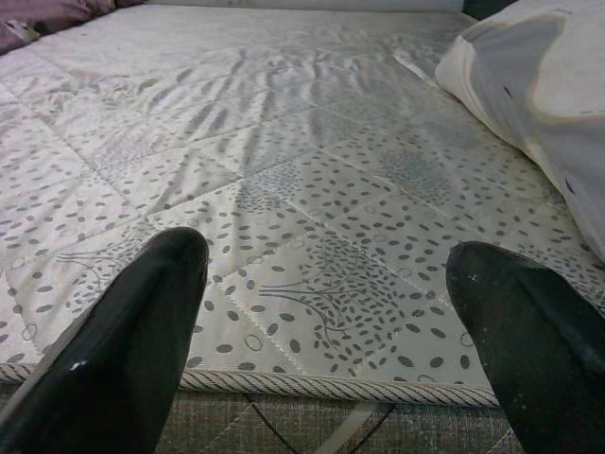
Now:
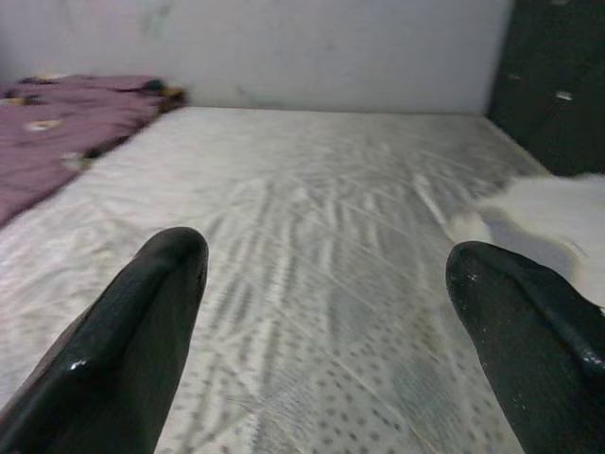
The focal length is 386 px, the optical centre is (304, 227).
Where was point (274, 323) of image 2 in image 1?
[253, 129]
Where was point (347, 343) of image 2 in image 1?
[331, 141]
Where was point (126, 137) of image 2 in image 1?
[77, 21]
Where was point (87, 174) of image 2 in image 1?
[34, 44]
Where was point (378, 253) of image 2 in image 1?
[359, 91]
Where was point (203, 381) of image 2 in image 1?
[178, 164]
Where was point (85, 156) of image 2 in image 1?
[32, 28]
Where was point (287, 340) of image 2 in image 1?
[269, 140]
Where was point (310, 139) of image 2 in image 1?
[283, 26]
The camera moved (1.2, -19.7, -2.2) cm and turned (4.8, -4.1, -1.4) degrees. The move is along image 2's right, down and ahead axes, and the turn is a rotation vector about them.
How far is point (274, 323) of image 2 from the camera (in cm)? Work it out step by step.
Same point in image 1: (253, 129)
Lens distortion: small
Without the rotation = (253, 129) rotated by (-4.8, 4.1, 1.4) degrees = (283, 162)
Shift in y = 162 - 323 = -161 px
Pixels from centre = 162 - 227 = -65 px
Depth = (focal length * move down - pixels from centre * move ahead) / shift = (386 * (-19.7) - (-65) * (-2.2)) / (-161) = (-7604.2 - 143) / (-161) = -7747.2 / (-161) = 48.1 cm
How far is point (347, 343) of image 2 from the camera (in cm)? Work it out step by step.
Same point in image 1: (331, 141)
Lens distortion: small
Without the rotation = (331, 141) rotated by (-4.8, 4.1, 1.4) degrees = (360, 175)
Shift in y = 175 - 343 = -168 px
Pixels from centre = 175 - 227 = -52 px
Depth = (focal length * move down - pixels from centre * move ahead) / shift = (386 * (-19.7) - (-52) * (-2.2)) / (-168) = (-7604.2 - 114.4) / (-168) = -7718.6 / (-168) = 45.9 cm
